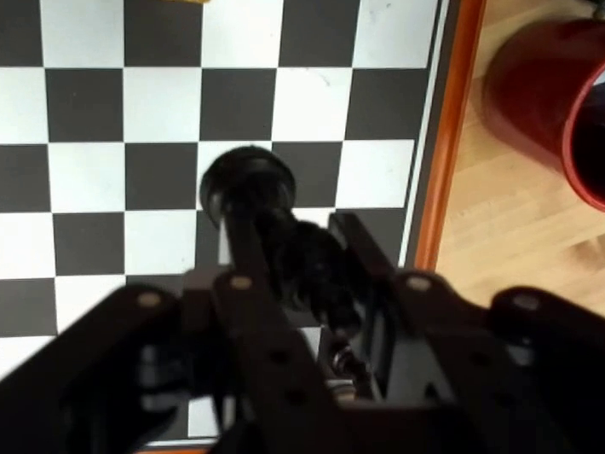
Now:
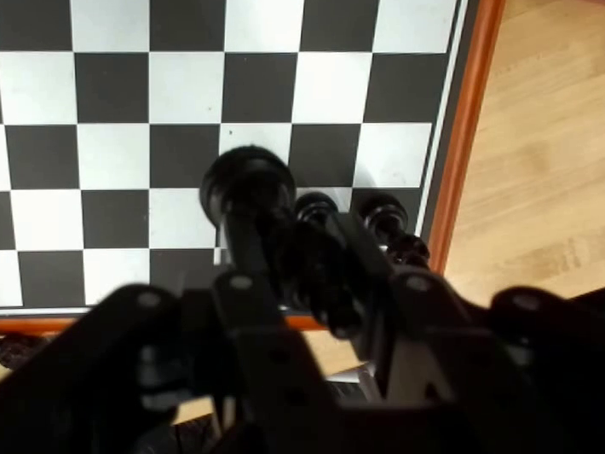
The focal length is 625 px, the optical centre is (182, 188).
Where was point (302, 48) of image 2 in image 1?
hidden
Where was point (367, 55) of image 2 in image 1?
[330, 208]
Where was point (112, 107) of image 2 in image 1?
[89, 260]
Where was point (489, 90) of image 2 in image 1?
[445, 232]
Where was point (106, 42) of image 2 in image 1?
[83, 203]
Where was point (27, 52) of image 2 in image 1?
[7, 213]
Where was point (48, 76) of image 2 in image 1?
[28, 234]
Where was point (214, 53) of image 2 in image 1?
[186, 211]
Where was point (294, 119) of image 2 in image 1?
hidden
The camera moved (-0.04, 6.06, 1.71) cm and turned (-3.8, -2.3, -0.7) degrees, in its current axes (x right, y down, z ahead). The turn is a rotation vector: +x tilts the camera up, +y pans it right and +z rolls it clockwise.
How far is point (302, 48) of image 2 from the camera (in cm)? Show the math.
In image 1: hidden, so can't triangulate
Depth by eye ≈ 32.9 cm
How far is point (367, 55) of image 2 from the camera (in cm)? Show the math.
In image 1: (330, 208)
Lens distortion: small
Without the rotation = (330, 208) rotated by (3.8, 2.3, 0.7) degrees = (357, 169)
Parallax in y = 169 - 55 = 114 px
Pixels from centre = 169 - 188 = -19 px
Depth = (focal length × move down - pixels from centre × move ahead) / parallax = (625 × 6.06 - (-19) × 1.71) / 114 = (3787.5 - (-32.49)) / 114 = 3819.99 / 114 = 33.5 cm
